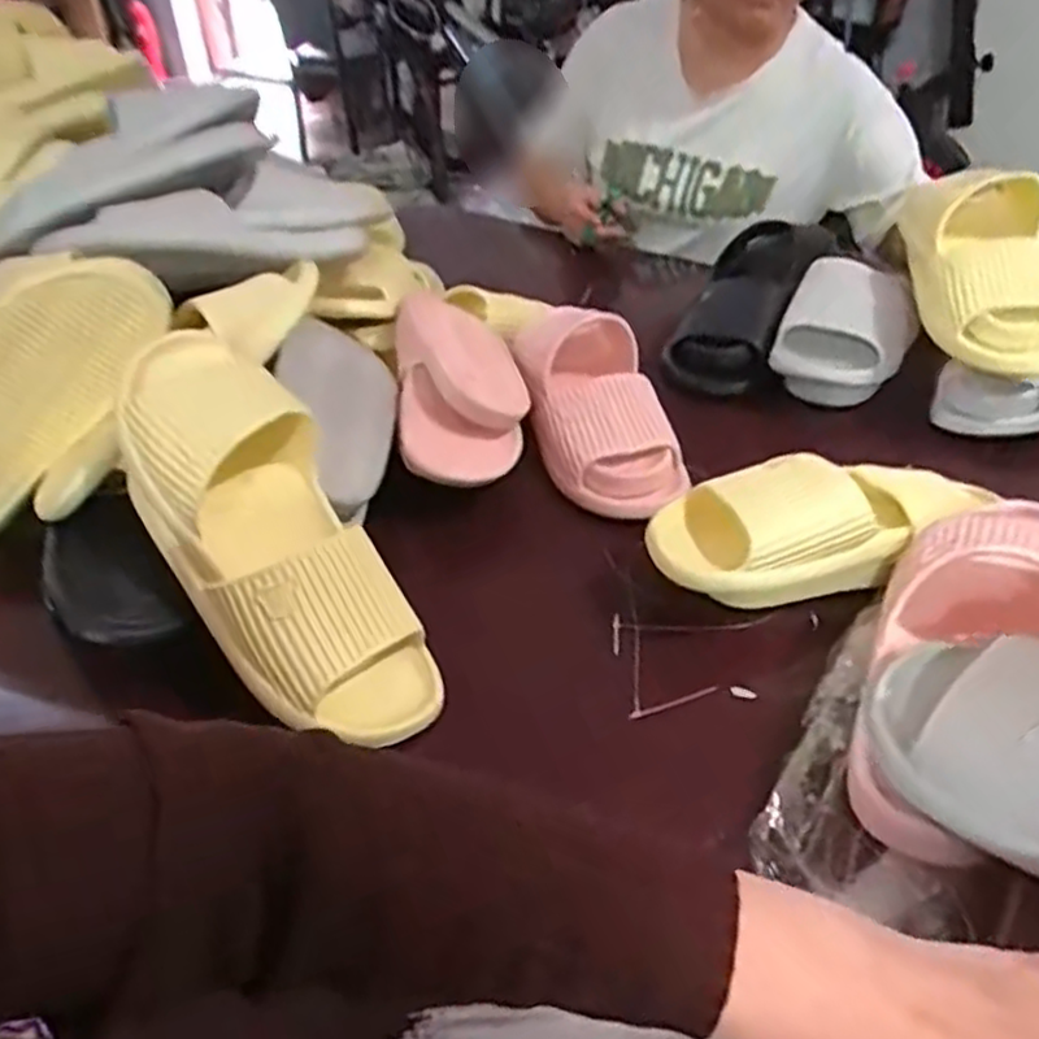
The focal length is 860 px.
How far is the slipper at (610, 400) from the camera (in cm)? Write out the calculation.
Edges: (549, 306), (638, 520)
True size across the view ≈ 20.7 cm
Apparent size = √((638 - 549)² + (520 - 306)²) = 232 px
Distance from the camera = focal length × true size / apparent size = 860 × 20.7 / 232 = 76.7 cm
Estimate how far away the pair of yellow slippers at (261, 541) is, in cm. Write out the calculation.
Edges: (158, 339), (379, 748)
True size across the view ≈ 29.2 cm
Apparent size = √((379 - 158)² + (748 - 339)²) = 465 px
Distance from the camera = focal length × true size / apparent size = 860 × 29.2 / 465 = 54.0 cm
